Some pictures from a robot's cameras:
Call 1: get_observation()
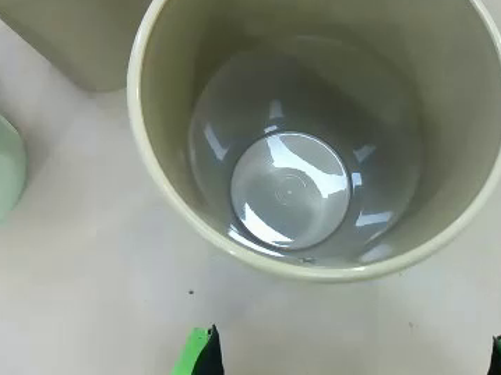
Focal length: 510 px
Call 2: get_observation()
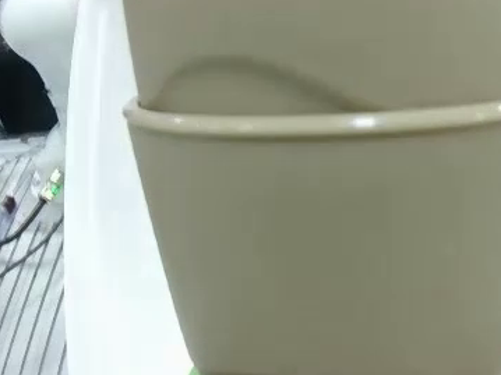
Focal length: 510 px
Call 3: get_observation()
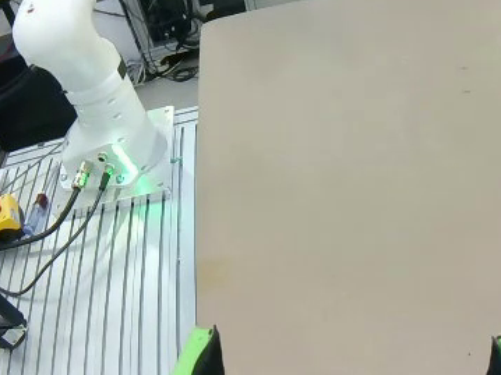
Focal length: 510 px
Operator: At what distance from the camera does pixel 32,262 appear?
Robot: Roughly 84.8 cm
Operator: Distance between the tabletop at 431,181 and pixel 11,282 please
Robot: Roughly 72.5 cm
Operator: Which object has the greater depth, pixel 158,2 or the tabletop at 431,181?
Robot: Pixel 158,2
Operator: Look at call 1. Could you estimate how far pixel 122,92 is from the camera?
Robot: Roughly 27.1 cm
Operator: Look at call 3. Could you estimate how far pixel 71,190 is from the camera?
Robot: Roughly 92.2 cm
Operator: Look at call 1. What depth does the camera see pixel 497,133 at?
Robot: Roughly 10.1 cm
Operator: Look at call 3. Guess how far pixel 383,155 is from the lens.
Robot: Roughly 64.4 cm
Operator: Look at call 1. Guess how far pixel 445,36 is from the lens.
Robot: Roughly 12.1 cm
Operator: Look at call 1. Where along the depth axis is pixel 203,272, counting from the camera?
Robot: Roughly 25.4 cm
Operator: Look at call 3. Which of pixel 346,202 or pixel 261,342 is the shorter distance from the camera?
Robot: Pixel 261,342
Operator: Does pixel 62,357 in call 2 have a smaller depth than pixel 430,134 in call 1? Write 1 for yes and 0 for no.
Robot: 0
